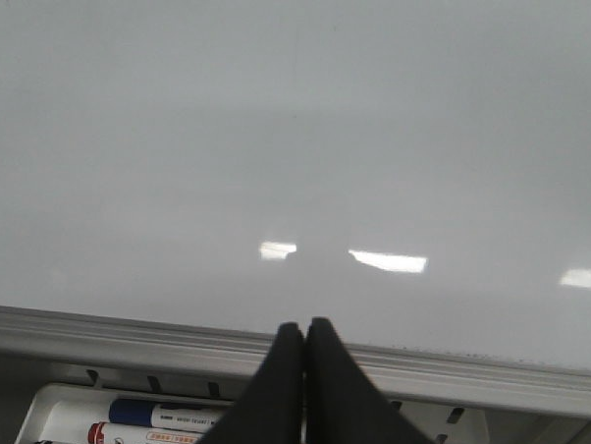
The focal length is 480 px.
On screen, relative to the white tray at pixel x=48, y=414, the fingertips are higher.
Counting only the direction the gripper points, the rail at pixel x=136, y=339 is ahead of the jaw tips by 74 mm.
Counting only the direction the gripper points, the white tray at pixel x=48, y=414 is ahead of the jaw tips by 170 mm.
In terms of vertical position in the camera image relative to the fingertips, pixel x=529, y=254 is further up.
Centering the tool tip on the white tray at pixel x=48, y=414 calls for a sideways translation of 176 mm to the left.
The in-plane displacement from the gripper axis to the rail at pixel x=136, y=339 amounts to 71 mm to the left and 44 mm down.
